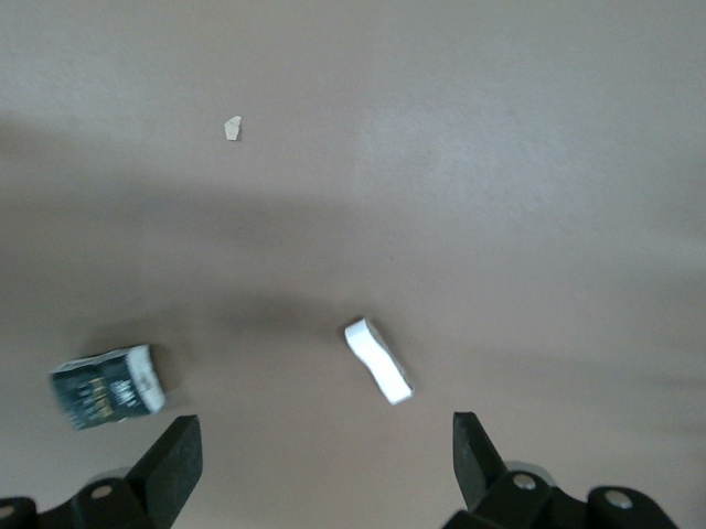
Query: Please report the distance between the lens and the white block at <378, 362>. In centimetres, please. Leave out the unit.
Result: 32.8
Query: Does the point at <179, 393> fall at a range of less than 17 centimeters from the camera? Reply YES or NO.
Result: NO.
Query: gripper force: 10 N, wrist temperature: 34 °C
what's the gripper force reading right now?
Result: the gripper force is 10 N.
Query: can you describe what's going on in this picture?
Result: the camera looks down at a plain greyish-beige surface with a few things spread out on it: a dark packet with a white end on the left, a white block-like object near the middle and a tiny white scrap further up. two black gripper fingers poke in from the bottom corners, and they aren't holding anything. there are soft shadows across the surface.
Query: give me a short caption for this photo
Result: a robot gripper hovers over a few small items scattered on a bare surface.
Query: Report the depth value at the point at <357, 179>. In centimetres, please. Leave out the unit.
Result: 31.5
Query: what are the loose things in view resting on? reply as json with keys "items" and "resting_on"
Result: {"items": ["dark packet with a white end", "white block-like object", "small white scrap"], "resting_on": "plain greyish-beige surface"}
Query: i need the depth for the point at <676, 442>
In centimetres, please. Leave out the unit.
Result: 34.6
